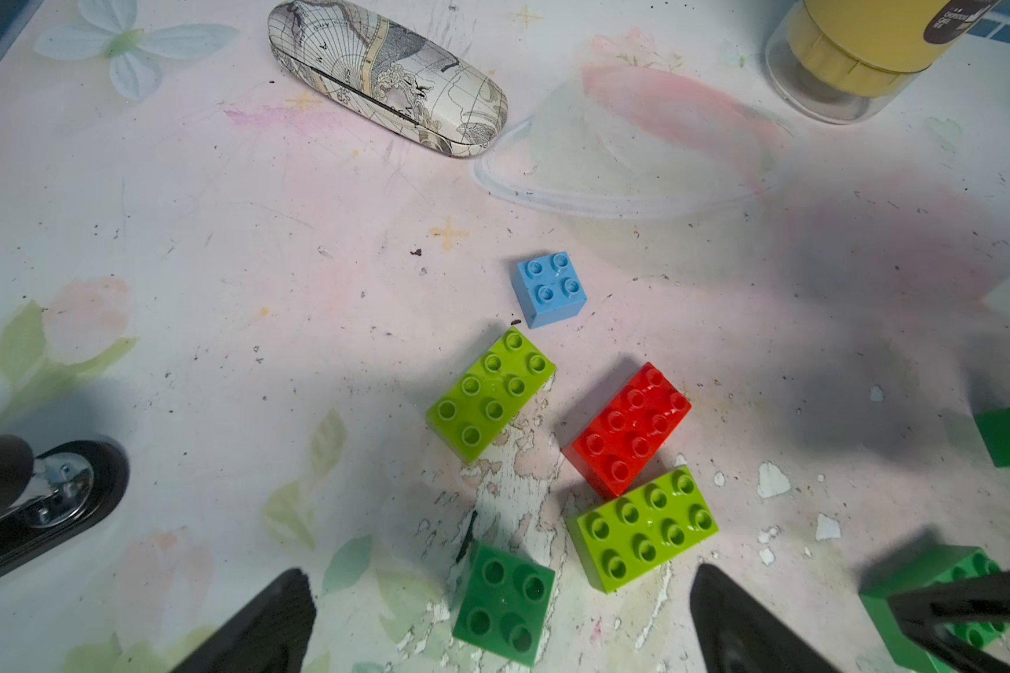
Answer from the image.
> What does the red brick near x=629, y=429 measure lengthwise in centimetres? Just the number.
6.6
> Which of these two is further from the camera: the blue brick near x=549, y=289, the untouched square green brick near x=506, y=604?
blue brick
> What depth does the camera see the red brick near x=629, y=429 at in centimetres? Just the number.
19.7
